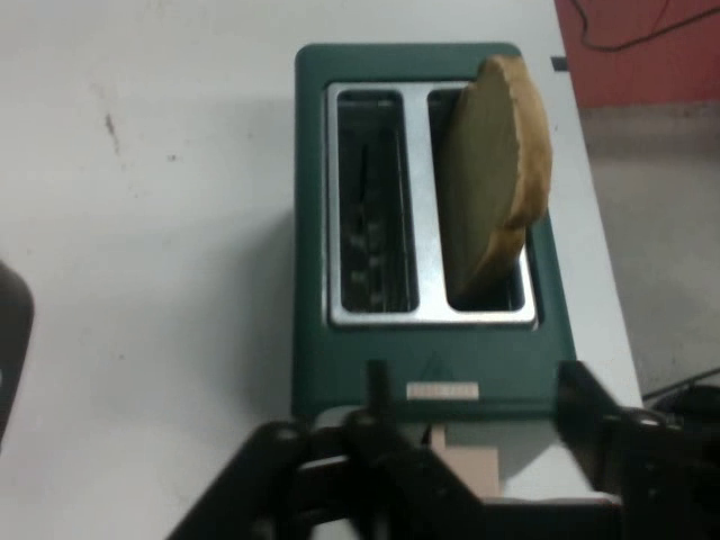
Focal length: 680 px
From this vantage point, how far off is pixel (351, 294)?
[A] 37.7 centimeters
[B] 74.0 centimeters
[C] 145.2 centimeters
A
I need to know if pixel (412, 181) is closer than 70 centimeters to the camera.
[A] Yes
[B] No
A
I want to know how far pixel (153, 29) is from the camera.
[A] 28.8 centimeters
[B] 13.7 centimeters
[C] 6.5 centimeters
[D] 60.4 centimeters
D
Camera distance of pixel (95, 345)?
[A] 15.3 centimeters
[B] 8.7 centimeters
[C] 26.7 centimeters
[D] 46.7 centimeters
D
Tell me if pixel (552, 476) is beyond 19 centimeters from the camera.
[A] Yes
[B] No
A
